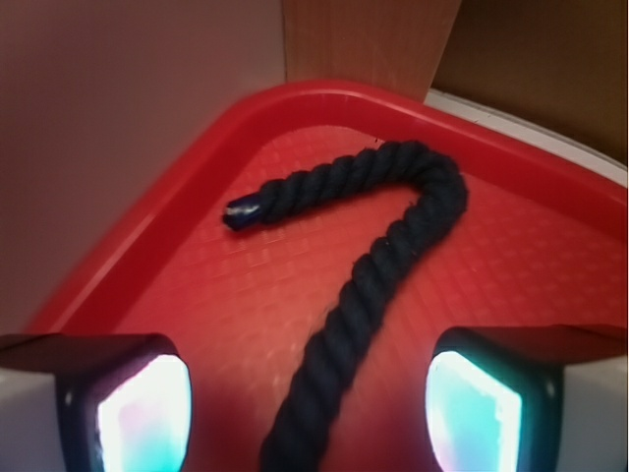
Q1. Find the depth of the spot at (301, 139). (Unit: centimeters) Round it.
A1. ~16 cm

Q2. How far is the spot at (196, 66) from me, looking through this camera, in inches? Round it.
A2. ~5 in

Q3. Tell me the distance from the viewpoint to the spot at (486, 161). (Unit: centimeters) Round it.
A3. ~14 cm

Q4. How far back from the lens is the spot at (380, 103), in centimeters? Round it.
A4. ~15 cm

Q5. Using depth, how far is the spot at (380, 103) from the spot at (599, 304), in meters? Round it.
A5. ~0.13 m

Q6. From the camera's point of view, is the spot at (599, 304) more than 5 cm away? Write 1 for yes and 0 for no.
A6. 1

